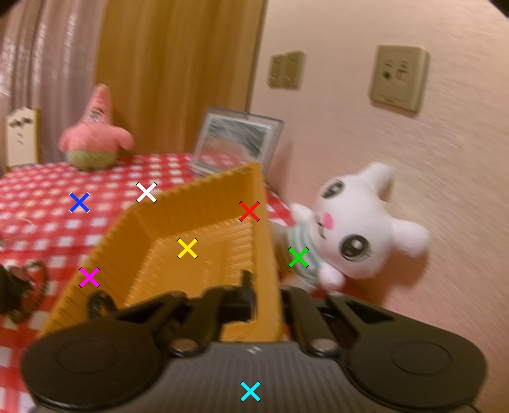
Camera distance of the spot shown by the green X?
26.5 centimeters.
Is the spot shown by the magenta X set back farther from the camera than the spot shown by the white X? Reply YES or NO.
NO.
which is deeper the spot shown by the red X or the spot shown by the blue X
The spot shown by the blue X.
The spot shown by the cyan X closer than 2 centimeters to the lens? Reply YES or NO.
NO.
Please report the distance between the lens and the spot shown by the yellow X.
26.7 centimeters.
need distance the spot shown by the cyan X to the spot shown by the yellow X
23.9 centimeters.
